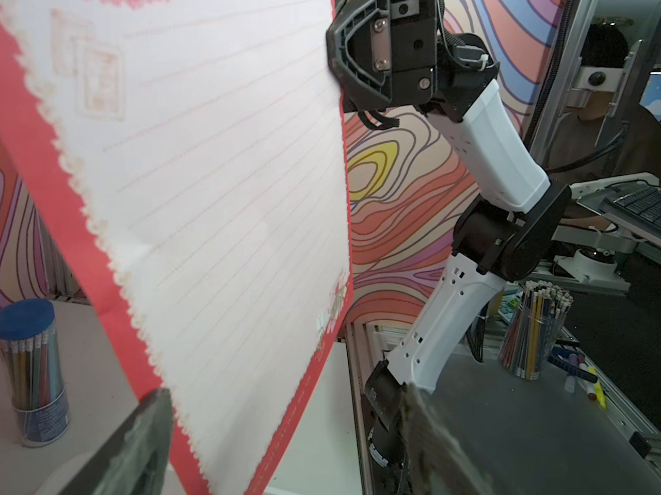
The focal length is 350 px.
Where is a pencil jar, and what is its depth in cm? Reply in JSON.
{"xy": [23, 327], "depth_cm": 45.3}
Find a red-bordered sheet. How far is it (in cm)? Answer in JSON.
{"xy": [137, 26], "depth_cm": 7.7}
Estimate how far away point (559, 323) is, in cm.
68.6
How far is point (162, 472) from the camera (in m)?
0.09
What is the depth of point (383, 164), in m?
0.71
